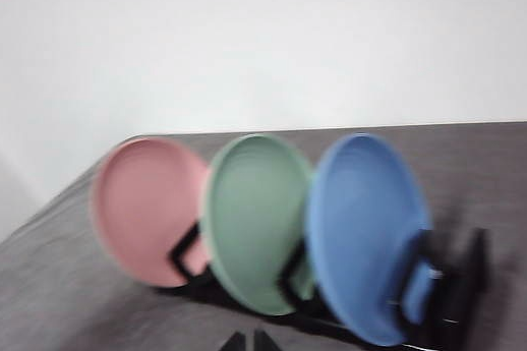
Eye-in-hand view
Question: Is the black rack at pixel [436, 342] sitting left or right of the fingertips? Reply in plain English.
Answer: The answer is right.

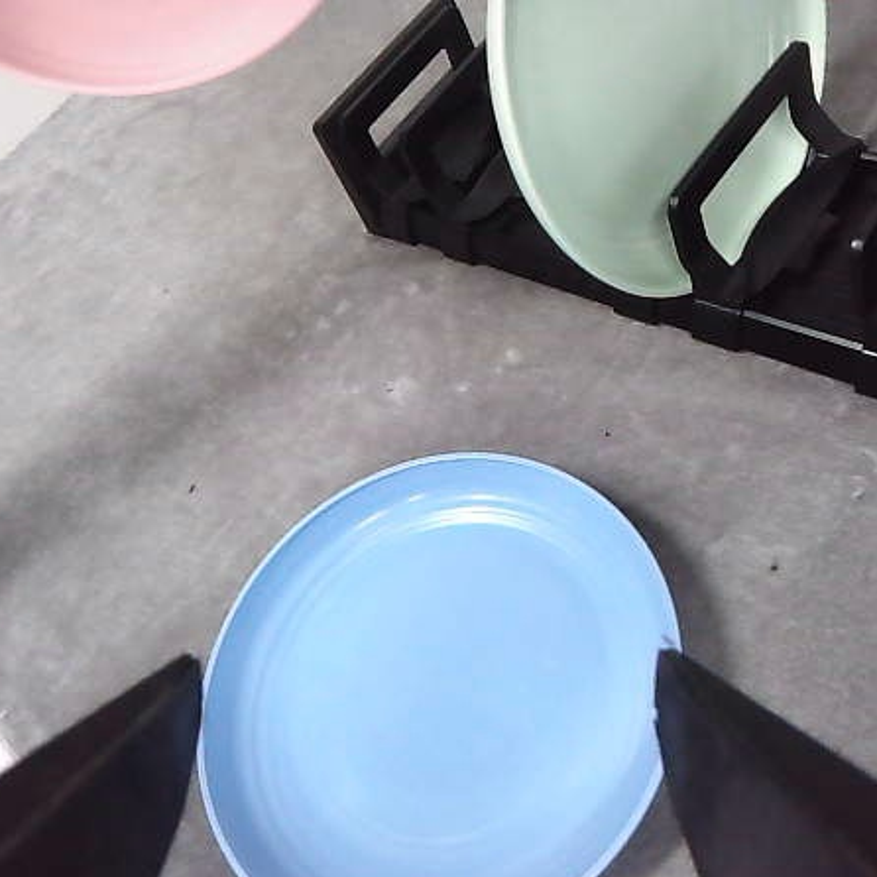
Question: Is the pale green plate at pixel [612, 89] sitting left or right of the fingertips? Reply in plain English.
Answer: The answer is right.

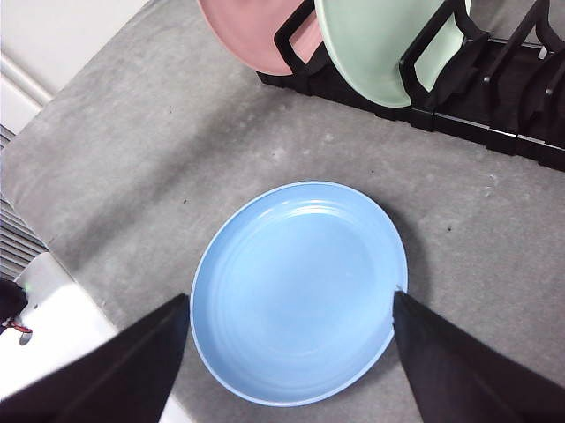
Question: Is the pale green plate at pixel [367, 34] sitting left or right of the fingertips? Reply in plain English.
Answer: The answer is right.

